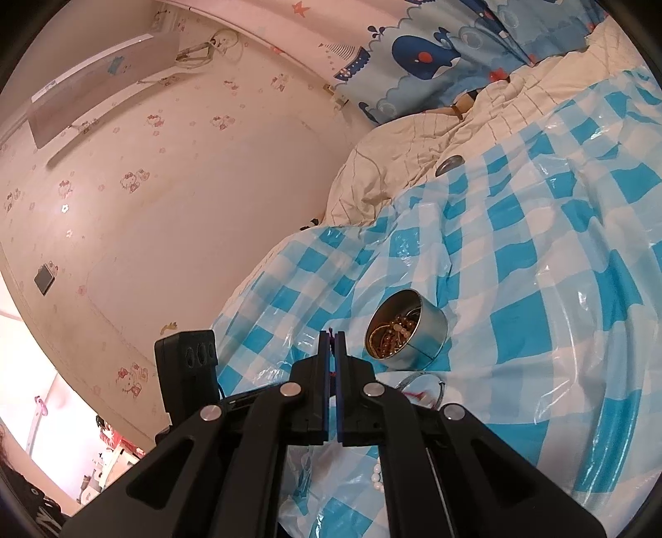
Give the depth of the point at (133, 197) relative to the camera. Maybe 72.1 centimetres.
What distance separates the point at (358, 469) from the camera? It's about 19.6 centimetres away.
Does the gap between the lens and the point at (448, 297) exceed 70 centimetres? no
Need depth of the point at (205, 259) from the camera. 83.2 centimetres.
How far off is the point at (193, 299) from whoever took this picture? Roughly 78.1 centimetres from the viewpoint.
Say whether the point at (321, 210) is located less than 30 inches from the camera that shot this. no
